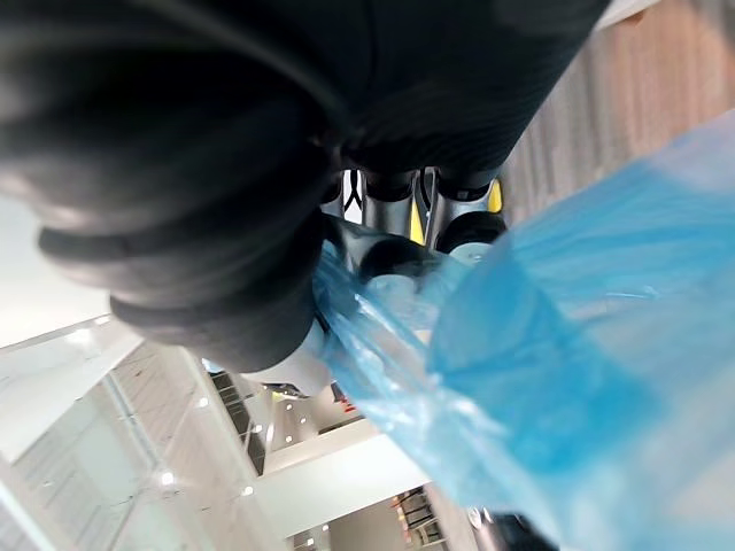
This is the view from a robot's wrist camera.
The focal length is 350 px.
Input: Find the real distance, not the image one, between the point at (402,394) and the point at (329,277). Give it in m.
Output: Approximately 0.038 m.
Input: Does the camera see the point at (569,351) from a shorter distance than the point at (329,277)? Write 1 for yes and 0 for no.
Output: 1
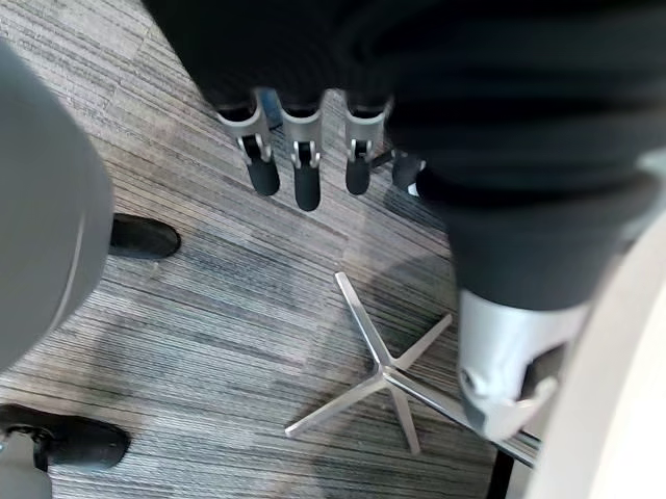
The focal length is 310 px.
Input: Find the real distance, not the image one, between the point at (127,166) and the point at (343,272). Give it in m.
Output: Approximately 0.416 m.
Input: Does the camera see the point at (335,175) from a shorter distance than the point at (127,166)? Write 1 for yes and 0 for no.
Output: 0
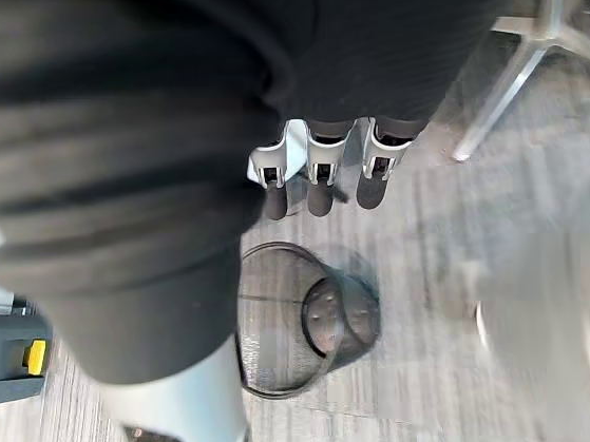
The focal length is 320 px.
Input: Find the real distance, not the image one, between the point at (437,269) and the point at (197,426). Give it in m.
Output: Approximately 0.577 m.
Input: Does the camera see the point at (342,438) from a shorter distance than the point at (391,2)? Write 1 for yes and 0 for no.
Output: 0
